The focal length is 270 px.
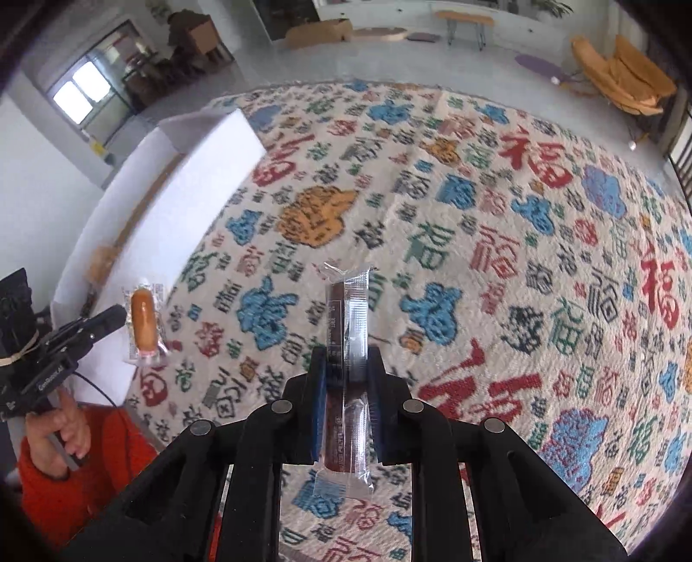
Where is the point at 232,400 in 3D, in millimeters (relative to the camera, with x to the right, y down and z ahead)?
(-119, 125, 255)

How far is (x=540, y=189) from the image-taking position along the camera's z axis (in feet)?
0.835

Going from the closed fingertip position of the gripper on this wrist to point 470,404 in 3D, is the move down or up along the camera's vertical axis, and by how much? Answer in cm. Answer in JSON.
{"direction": "down", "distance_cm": 6.9}

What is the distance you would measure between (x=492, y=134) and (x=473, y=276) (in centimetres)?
24.2

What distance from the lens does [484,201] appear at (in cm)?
26.7

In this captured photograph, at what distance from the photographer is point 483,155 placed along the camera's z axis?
11.52 inches

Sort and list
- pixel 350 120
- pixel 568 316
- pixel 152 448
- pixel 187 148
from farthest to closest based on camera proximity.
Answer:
pixel 187 148
pixel 350 120
pixel 152 448
pixel 568 316

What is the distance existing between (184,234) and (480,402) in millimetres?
406

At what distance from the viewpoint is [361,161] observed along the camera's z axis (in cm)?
33.2

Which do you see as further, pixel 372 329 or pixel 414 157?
pixel 414 157

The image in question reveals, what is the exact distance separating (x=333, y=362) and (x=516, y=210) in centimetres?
27.9

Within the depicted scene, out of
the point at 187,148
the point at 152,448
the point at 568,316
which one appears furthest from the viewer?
the point at 187,148

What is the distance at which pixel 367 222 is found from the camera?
0.293 m

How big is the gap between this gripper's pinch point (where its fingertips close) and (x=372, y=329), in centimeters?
12.3

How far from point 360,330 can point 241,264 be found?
0.826 ft

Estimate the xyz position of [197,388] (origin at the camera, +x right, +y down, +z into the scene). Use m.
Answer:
(-0.173, 0.123, 0.270)

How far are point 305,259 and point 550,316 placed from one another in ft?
0.885

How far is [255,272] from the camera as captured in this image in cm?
30.8

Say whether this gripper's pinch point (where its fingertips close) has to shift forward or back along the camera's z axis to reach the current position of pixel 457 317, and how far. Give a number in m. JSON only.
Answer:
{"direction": "forward", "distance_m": 0.104}

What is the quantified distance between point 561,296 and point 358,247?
228mm

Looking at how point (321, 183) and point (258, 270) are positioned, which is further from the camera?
point (321, 183)

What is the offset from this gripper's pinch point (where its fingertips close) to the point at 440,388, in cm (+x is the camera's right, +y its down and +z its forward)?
(8.6, 5.4, 8.4)

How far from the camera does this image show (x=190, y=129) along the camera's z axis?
37.1cm

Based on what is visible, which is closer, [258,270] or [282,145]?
[258,270]

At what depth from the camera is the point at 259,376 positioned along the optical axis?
0.258 metres

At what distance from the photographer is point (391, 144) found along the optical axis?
333 millimetres

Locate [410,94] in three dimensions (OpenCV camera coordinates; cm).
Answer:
(12.0, -33.8, 37.3)
